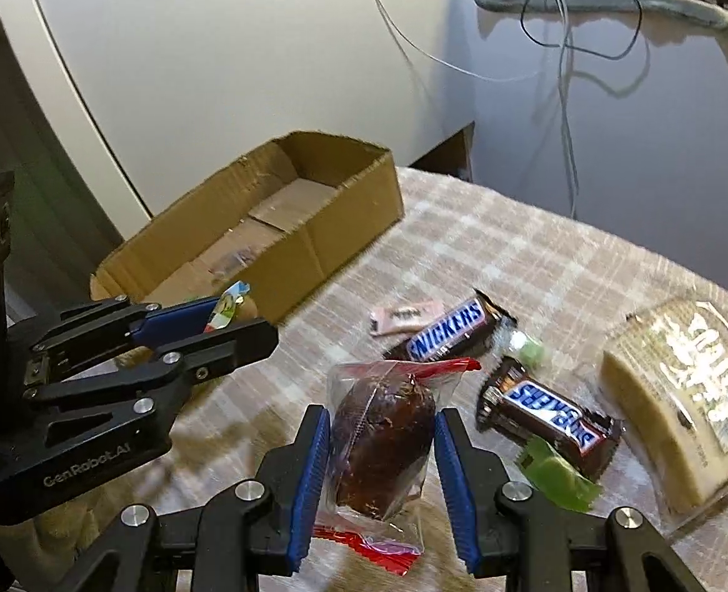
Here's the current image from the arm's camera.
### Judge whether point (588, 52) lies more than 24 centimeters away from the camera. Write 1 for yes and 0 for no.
1

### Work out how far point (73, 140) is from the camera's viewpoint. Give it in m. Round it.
0.27 meters, roughly.

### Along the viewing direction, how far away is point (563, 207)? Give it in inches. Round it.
I'd say 27 inches.

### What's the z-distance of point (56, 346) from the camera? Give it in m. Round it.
Roughly 0.13 meters from the viewpoint.

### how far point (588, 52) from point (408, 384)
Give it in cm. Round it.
Estimated: 64 centimeters.

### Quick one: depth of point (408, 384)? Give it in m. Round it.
Around 0.11 meters.

